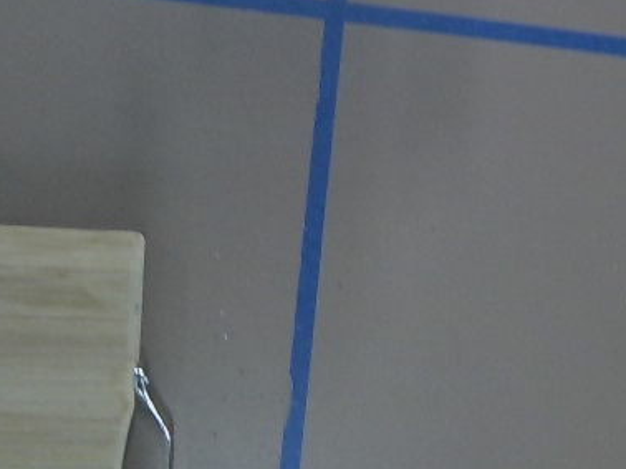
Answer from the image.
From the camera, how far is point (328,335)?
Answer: Approx. 38.8 centimeters.
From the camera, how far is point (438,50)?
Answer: Approx. 39.2 centimeters.
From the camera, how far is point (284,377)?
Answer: Approx. 38.5 centimeters.
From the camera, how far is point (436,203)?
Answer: Approx. 39.3 centimeters.
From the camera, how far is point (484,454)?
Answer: Approx. 39.8 centimeters.
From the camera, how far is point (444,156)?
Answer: Approx. 39.3 centimeters.
